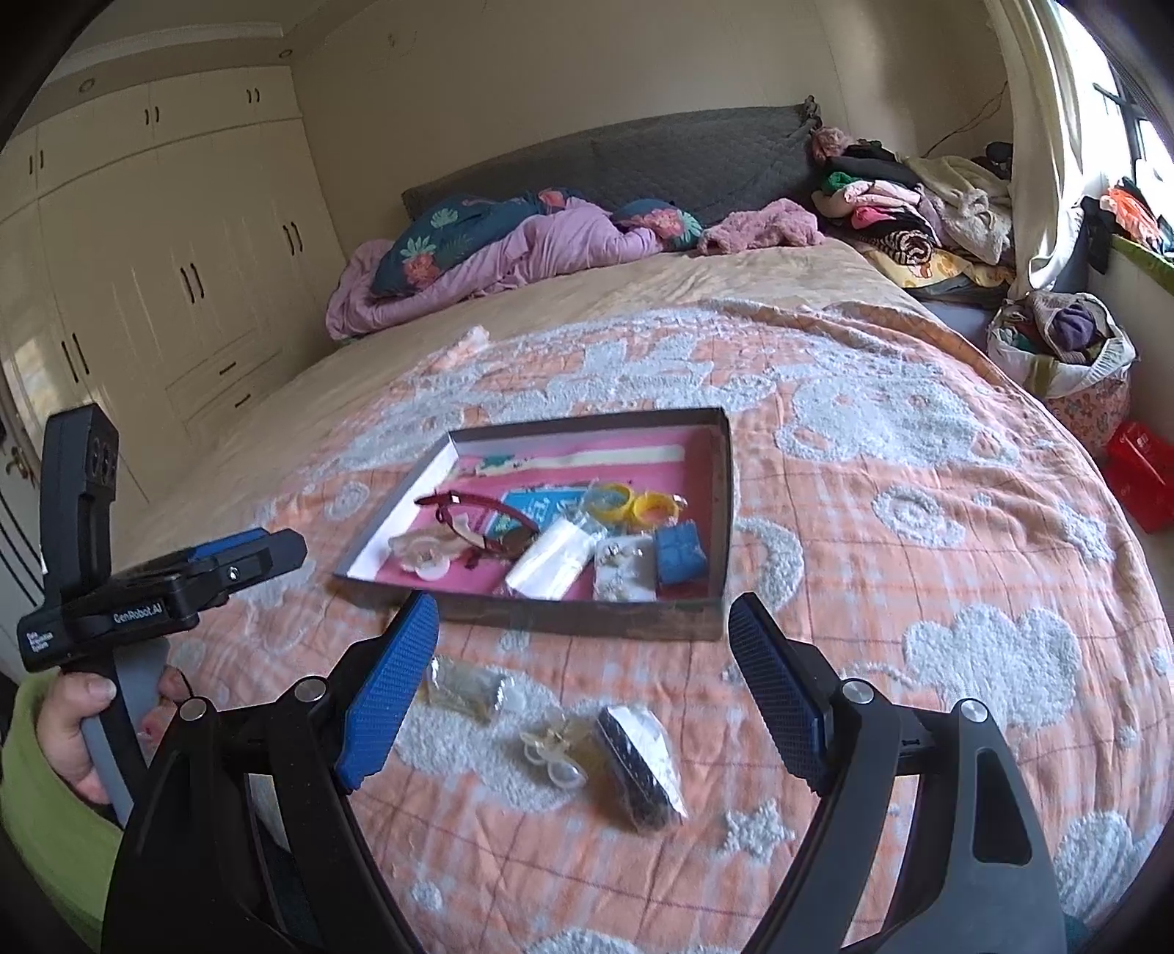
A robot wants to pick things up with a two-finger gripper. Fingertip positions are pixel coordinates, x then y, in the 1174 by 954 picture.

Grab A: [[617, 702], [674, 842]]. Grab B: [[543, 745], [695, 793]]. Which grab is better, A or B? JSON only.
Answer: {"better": "A", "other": "finger_hits_object"}

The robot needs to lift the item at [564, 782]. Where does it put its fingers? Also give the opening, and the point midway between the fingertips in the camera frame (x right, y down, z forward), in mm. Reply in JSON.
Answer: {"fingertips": [[538, 794], [690, 740]], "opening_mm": 85, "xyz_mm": [16, 148, 198]}

